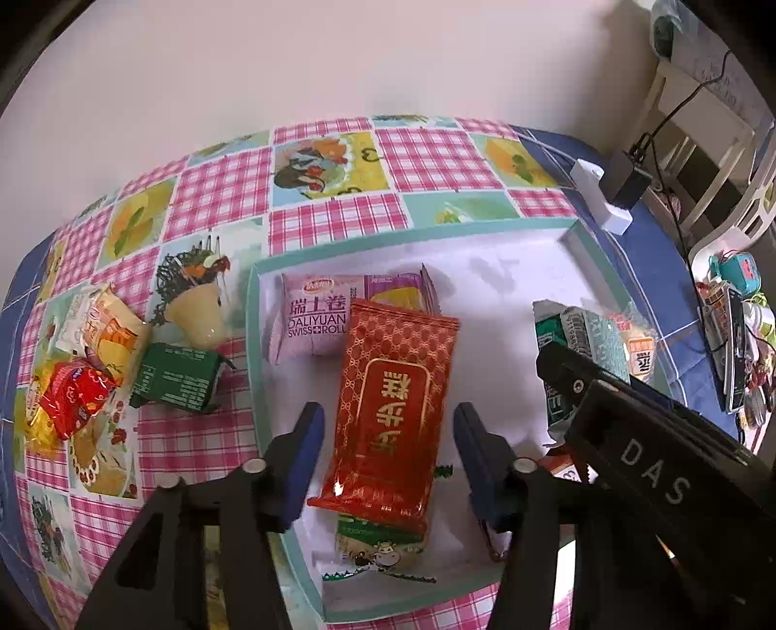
I'd like to know the distance between the shiny red foil packet at x=400, y=353 and the dark green packet at x=179, y=377. I need it in centimetres. Roughly is fine. -> About 14 centimeters
is the shiny red foil packet at x=400, y=353 over 3 centimeters wide
Yes or no? -> Yes
So how far away from us is the shiny red foil packet at x=400, y=353 in this picture? I need it in centimetres. Roughly is fine. -> About 15 centimeters
